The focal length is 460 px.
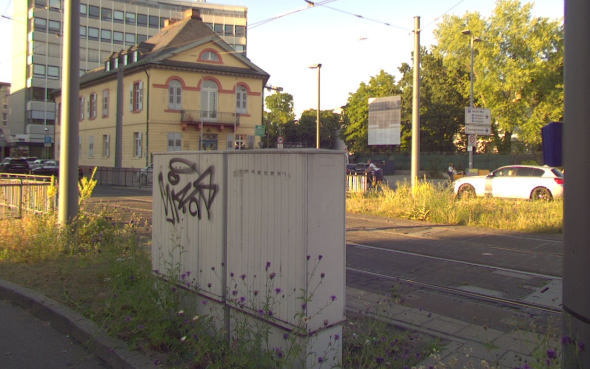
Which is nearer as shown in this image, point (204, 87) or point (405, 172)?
point (204, 87)

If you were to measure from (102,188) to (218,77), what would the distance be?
17.6 m

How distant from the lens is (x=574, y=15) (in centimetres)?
182

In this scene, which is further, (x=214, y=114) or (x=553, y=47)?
(x=553, y=47)

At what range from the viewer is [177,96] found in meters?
37.4

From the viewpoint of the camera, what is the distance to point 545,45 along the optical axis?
52.1 meters

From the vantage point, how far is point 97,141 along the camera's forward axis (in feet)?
147

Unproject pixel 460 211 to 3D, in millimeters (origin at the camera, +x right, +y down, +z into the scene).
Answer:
(4098, 657, 11335)

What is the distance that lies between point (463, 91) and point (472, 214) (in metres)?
55.7

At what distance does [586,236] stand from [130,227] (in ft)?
30.2

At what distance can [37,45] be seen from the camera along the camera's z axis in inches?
2553

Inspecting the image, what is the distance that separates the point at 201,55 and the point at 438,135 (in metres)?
34.9

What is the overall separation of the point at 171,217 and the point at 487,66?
166 feet

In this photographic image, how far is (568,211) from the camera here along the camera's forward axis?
37.8 feet

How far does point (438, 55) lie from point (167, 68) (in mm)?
38563

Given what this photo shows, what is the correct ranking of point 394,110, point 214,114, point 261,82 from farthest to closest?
point 394,110
point 214,114
point 261,82

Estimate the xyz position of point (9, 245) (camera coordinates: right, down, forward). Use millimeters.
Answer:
(-4274, 875, 7139)

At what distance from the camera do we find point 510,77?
165 feet

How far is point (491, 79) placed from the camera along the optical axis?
53032mm

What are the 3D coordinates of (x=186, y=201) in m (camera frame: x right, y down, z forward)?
(-3.82, 0.57, 16.39)

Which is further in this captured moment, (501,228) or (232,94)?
(232,94)

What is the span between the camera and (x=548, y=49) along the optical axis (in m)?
52.3

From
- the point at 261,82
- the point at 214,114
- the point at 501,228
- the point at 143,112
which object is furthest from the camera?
the point at 214,114
